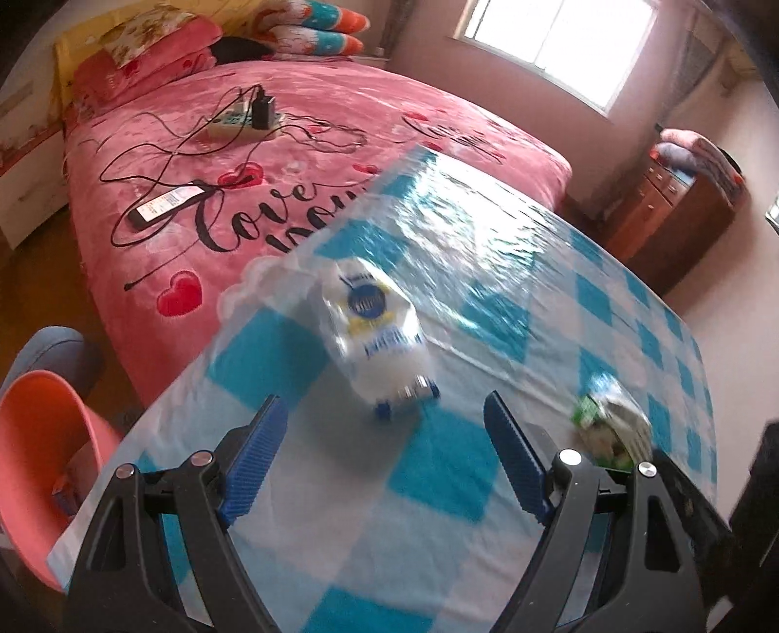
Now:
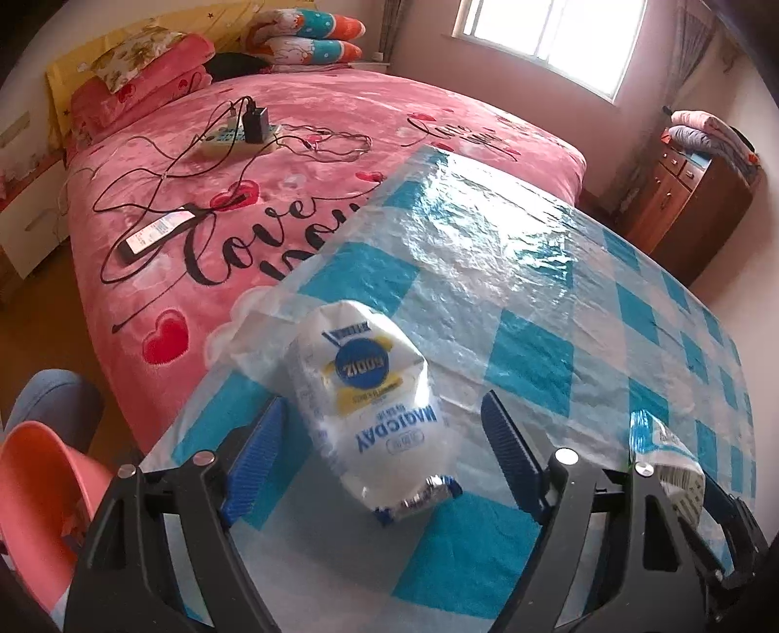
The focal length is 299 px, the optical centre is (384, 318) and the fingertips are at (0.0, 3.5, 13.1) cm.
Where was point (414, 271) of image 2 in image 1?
[405, 245]
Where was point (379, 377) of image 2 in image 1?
[380, 312]
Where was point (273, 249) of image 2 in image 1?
[278, 225]
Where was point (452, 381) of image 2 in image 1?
[431, 324]
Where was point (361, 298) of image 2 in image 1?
[365, 259]
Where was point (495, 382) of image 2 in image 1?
[466, 331]
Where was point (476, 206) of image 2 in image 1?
[458, 200]
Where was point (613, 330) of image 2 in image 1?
[567, 308]
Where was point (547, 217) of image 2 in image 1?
[520, 214]
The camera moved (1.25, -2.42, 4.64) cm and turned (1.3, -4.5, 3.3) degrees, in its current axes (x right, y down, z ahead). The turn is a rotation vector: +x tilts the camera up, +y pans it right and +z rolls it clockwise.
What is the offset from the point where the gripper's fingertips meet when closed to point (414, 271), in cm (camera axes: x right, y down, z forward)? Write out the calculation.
In image 1: (405, 245)
Lens distortion: small
With the camera's turn undone = (405, 245) rotated by (-1.3, 4.5, -3.3) degrees = (425, 250)
Shift in y = 250 - 271 = -21 px
Pixels from centre = 250 - 318 = -68 px
Depth = (focal length · move down - pixels from centre · move ahead) / shift = (299 · (-2.42) - (-68) · 4.64) / (-21) = (-723.58 - (-315.52)) / (-21) = -408.06 / (-21) = 19.4 cm
Right of the camera = (x - centre x) · depth / focal length = (414 - 384) · 19.4 / 299 = 1.9 cm
Down from the camera = (y - centre y) · depth / focal length = (271 - 318) · 19.4 / 299 = -3.0 cm
Offset = (right, down, depth) - fingertips = (1.9, -3.0, 19.4) - (0.0, 3.5, 13.1) = (1.9, -6.5, 6.3) cm
If I closed now, would that point be between the fingertips? no
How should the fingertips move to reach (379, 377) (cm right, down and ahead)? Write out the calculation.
In image 1: (380, 312)
Lens distortion: small
With the camera's turn undone = (380, 312) rotated by (-1.3, 4.5, -3.3) degrees = (403, 318)
Shift in y = 318 - 377 = -59 px
Pixels from centre = 318 - 318 = 0 px
Depth = (focal length · move down - pixels from centre · move ahead) / shift = (299 · (-2.42) - 0 · 4.64) / (-59) = (-723.58 - 0) / (-59) = -723.58 / (-59) = 12.3 cm
Right of the camera = (x - centre x) · depth / focal length = (379 - 384) · 12.3 / 299 = -0.2 cm
Down from the camera = (y - centre y) · depth / focal length = (377 - 318) · 12.3 / 299 = 2.4 cm
Offset = (right, down, depth) - fingertips = (-0.2, 2.4, 12.3) - (0.0, 3.5, 13.1) = (-0.2, -1.1, -0.8) cm
If I closed now, would that point be between the fingertips? maybe
